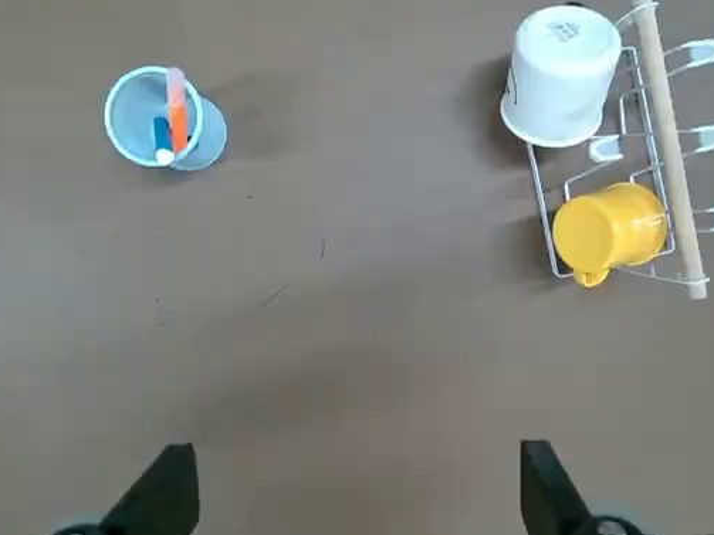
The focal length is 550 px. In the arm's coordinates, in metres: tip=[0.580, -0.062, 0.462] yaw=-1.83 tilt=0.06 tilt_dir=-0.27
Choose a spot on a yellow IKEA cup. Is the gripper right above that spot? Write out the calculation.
Yellow IKEA cup: pixel (608, 229)
Where the gripper would land: (387, 276)
Offset right in the picture ≈ 0.180 m
Offset up in the picture ≈ 0.055 m
Picture right, in the arm's axes = (cos(yaw), sin(yaw)) = (cos(-1.83), sin(-1.83)) = (-0.256, -0.967)
Picture up, in the arm's axes = (-sin(yaw), cos(yaw)) = (0.967, -0.256)
Move = offset right × picture right + offset up × picture up = 0.180 × (-0.256, -0.967) + 0.055 × (0.967, -0.256) = (0.007, -0.188) m
Goal = tip + move = (0.580, -0.062) + (0.007, -0.188) = (0.587, -0.250) m
Distance to move = √(0.007² + (-0.188)²) = 0.188 m
Lined up (within 0.02 m)? 0.188 ≥ 0.02, so no
